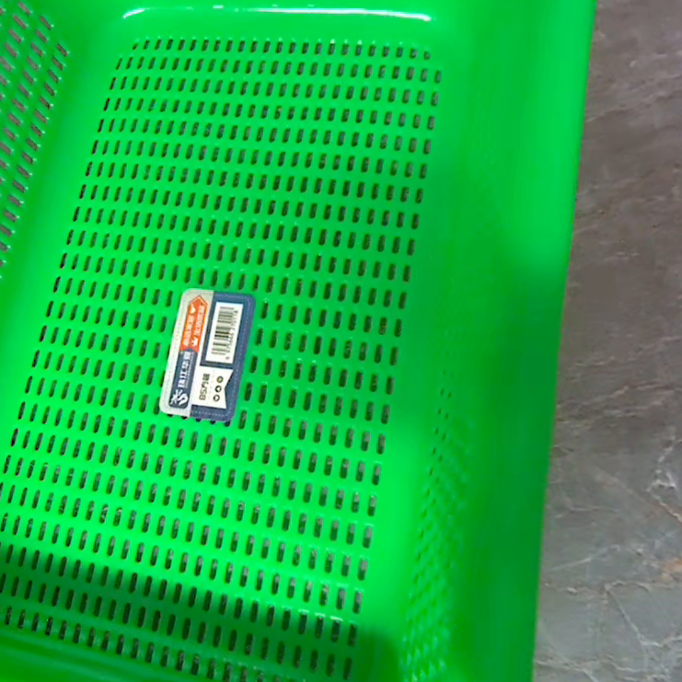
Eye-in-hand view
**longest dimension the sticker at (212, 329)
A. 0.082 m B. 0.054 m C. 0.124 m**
B.

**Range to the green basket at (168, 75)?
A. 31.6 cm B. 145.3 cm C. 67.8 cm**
A.

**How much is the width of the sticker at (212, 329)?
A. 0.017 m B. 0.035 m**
B.

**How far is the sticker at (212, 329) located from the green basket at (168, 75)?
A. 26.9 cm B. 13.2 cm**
B.

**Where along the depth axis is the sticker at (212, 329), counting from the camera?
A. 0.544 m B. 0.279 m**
B.

